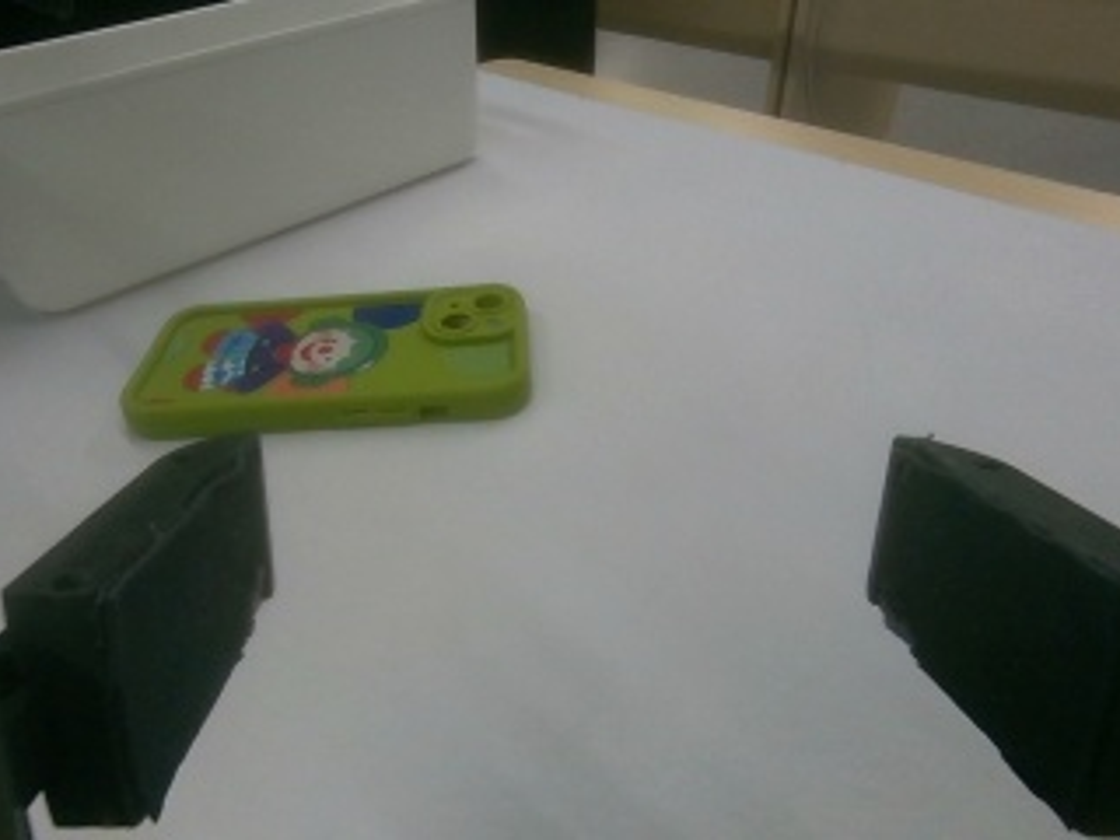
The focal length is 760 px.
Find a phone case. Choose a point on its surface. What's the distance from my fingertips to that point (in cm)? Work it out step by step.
Where the fingertips would meet: pixel (559, 464), depth ≈ 11.2 cm
Phone case: pixel (400, 358), depth ≈ 28.7 cm
Forward = object depth - fingertip depth = 28.7 - 11.2 = 17.5 cm
Right of the fingertips ≈ -4.6 cm
Down from the fingertips ≈ -2.9 cm
Straight-line distance = √(forward² + right² + down²) = √(17.5² + (-4.6)² + (-2.9)²) = 18.3 cm
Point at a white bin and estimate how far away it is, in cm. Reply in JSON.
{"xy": [138, 145], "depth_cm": 33.1}
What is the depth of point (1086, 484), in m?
0.234
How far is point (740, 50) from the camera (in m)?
1.730
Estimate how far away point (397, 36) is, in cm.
38.4
